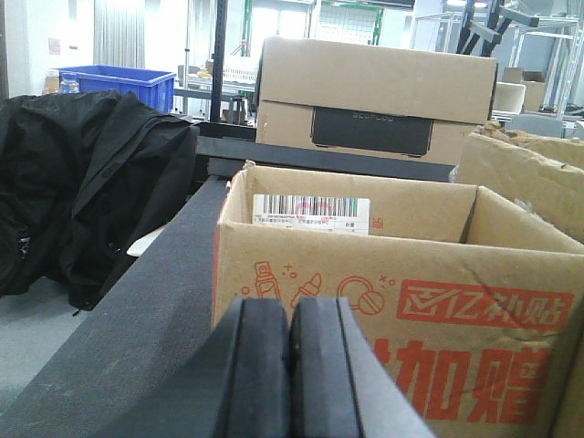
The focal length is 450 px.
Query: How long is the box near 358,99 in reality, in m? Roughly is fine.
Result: 0.47 metres
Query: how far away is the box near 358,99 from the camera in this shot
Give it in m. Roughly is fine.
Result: 0.90 metres
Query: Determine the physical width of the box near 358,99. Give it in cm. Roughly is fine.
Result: 21 centimetres
